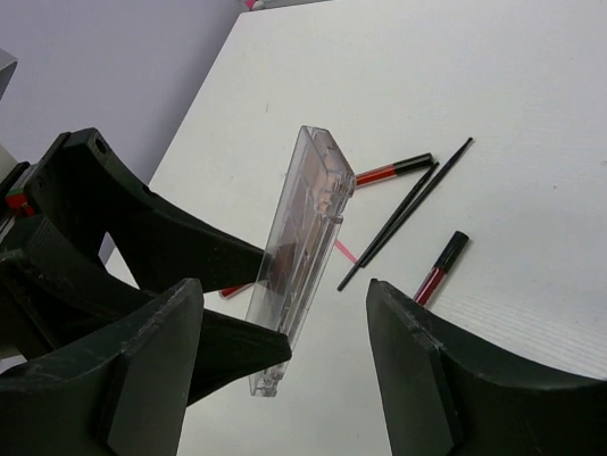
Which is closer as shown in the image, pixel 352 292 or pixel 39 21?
pixel 352 292

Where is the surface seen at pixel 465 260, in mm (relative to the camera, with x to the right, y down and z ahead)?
(141, 29, 396)

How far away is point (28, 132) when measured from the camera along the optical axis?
2.044 ft

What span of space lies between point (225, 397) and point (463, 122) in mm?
378

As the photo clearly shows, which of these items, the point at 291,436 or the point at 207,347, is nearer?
the point at 207,347

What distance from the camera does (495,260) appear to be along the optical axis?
1.256 feet

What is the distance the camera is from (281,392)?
44.2 cm

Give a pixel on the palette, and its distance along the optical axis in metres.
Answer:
(302, 254), 0.188 metres

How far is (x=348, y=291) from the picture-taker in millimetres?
448

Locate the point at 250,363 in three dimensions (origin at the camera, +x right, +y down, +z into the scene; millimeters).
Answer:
(-23, 59, 195)

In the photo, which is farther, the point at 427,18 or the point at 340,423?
the point at 427,18

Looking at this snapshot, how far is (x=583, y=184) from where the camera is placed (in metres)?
0.368

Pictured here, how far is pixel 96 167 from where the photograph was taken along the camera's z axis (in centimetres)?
20.0

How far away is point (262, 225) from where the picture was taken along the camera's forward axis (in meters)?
0.552

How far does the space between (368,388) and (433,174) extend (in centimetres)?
21.3

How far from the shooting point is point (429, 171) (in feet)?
1.470

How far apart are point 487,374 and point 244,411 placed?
0.429 meters

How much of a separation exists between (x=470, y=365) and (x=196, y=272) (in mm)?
183
